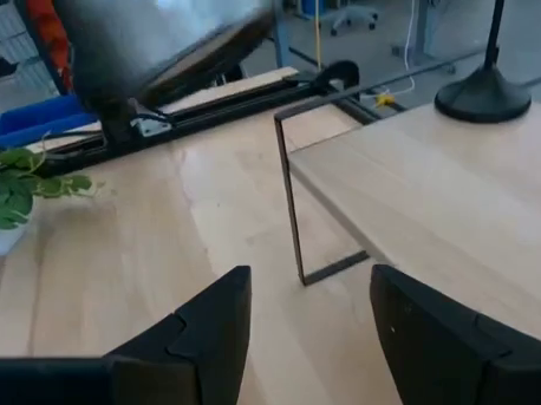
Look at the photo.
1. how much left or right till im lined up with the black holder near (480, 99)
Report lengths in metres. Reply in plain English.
The horizontal offset in the image from the tool tip to the black holder near (480, 99) is 0.144 metres right.
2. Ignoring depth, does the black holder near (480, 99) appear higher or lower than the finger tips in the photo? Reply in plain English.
In the photo, the black holder near (480, 99) appears higher than the finger tips.
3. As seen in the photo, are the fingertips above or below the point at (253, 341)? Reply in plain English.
In the photo, the fingertips are above the point at (253, 341).
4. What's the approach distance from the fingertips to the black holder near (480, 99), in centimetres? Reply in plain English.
The gripper's remaining advance to be level with the black holder near (480, 99) is 20.3 centimetres.
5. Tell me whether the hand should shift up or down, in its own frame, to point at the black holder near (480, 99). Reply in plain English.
For pointing at the black holder near (480, 99), the required vertical shift in the gripper frame is up.
